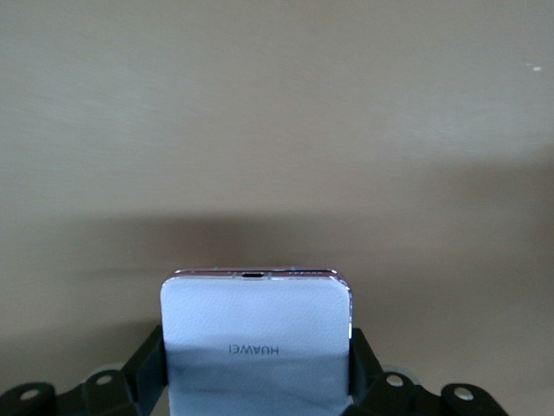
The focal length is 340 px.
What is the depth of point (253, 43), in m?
0.184
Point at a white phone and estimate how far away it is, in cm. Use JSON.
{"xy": [256, 338], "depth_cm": 13.4}
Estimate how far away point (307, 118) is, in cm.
19.9
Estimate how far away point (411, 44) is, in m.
0.215
